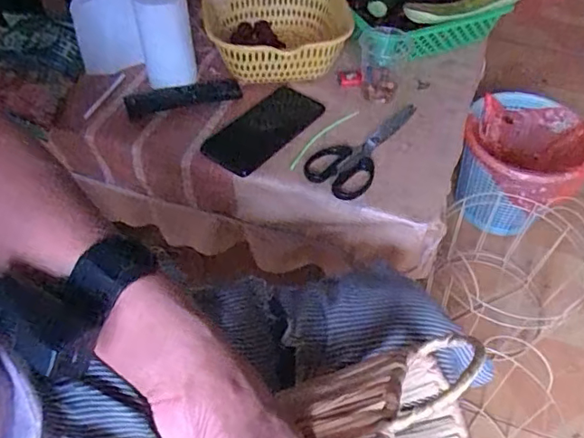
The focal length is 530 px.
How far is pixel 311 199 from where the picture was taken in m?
0.615

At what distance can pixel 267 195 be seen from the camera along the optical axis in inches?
25.02

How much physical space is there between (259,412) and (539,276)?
2.898ft

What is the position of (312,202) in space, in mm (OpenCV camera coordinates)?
(24, -19, 617)

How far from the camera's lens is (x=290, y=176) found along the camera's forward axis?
24.59 inches

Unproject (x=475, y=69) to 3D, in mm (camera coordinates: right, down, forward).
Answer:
(268, -218, 761)

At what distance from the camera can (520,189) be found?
939 millimetres

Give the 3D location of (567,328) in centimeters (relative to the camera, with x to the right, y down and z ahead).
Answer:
(50.2, 20.0, 94.4)

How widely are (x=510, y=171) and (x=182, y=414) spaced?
2.641 ft

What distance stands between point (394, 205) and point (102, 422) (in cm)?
36.5

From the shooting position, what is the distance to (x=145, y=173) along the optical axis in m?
0.690

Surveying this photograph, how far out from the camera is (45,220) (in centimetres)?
33.7

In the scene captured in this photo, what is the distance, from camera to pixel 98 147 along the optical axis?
683 mm

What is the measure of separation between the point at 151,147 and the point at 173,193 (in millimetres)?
69

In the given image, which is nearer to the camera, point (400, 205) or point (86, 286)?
point (86, 286)

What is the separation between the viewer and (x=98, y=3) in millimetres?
706

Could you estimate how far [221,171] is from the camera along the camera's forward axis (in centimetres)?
63.8

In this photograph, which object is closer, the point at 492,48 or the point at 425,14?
the point at 425,14

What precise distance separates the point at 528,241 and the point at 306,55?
72.7cm

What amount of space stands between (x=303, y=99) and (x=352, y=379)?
452 mm

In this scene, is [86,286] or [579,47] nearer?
[86,286]

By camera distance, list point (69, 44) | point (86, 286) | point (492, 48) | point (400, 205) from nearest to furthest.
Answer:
point (86, 286) < point (400, 205) < point (69, 44) < point (492, 48)

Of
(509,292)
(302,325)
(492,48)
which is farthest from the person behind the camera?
(492,48)
